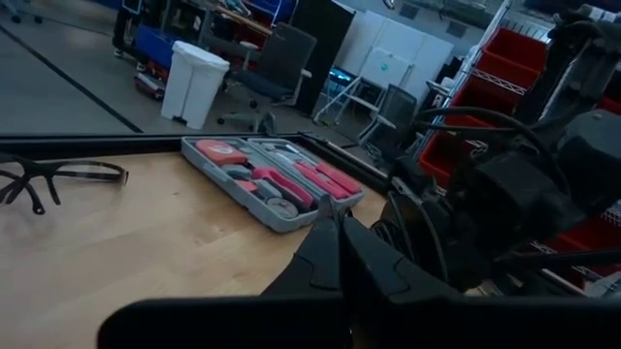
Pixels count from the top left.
<question>Using the small round puck as the baseline, is the white bin at (x=199, y=68) closer to the camera or farther from it?</question>
<answer>farther</answer>
<question>To be horizontally centred in the wrist-camera photo, does the white bin at (x=199, y=68) need to move right or left?</question>
<answer>right</answer>
<question>Is the white bin at (x=199, y=68) wider than a width of 18 cm? Return a boolean.</question>
<answer>true</answer>
